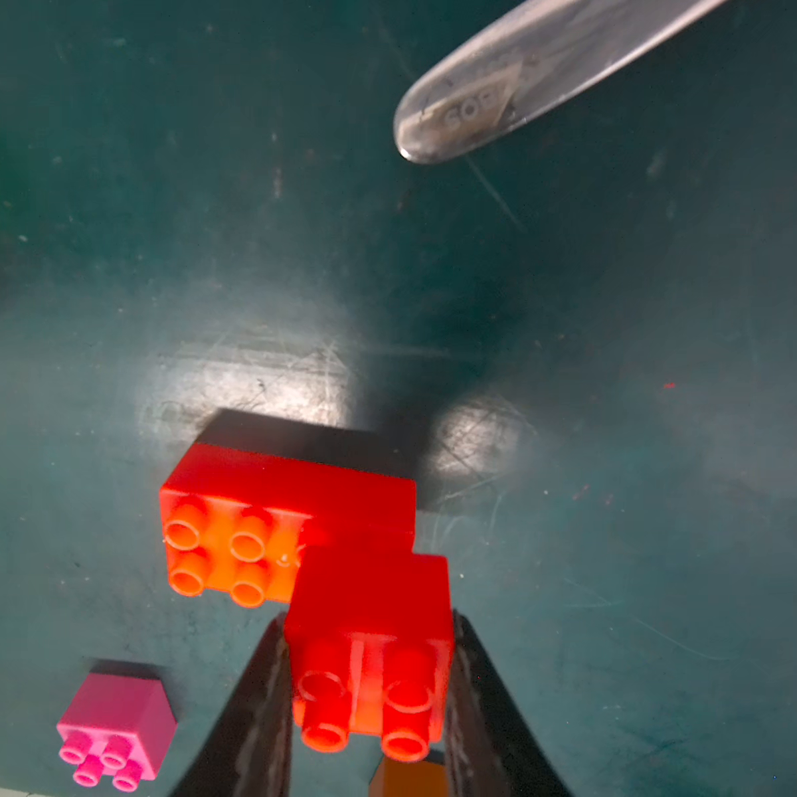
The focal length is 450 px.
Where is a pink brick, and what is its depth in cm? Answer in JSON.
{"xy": [118, 723], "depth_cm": 16.7}
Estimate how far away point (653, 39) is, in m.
0.076
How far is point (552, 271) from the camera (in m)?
0.096
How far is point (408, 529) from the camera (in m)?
0.105
